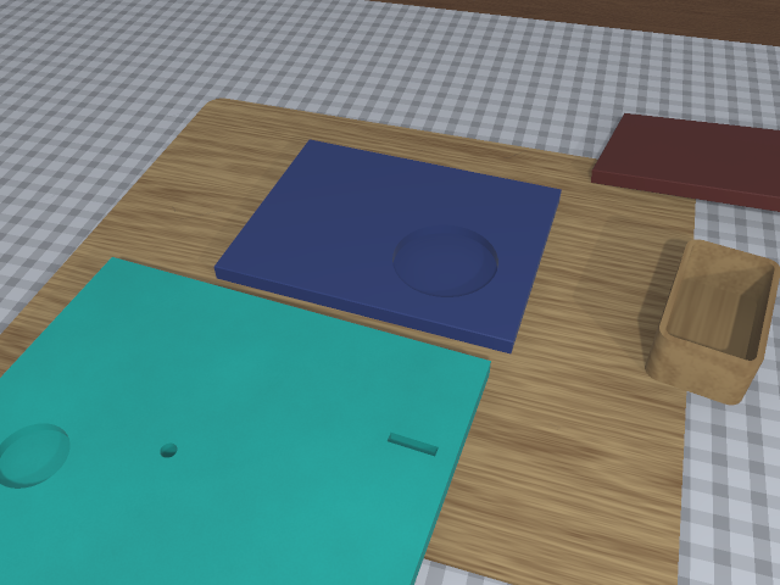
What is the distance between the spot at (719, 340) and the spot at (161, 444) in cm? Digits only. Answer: 24.9
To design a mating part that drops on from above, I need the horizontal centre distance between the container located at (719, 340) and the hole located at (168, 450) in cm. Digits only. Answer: 24.3
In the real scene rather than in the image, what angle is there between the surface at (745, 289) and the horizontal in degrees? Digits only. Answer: 89
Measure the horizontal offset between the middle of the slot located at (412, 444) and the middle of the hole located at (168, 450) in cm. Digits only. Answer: 9.7
